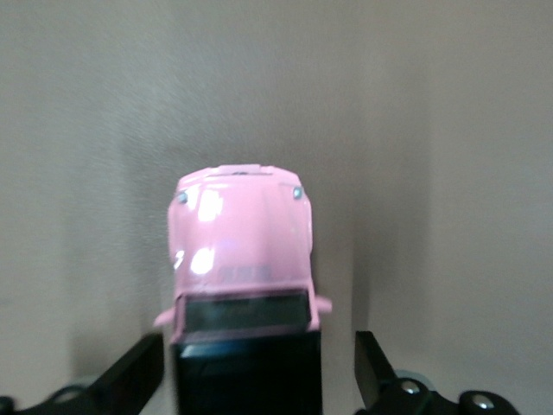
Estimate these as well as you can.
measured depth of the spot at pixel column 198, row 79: 13.3 centimetres.
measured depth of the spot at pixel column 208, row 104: 13.4 centimetres.
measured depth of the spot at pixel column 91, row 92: 12.8 centimetres.
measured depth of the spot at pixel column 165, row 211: 13.3 centimetres.
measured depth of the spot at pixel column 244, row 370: 11.1 centimetres.
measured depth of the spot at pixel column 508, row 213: 15.3 centimetres.
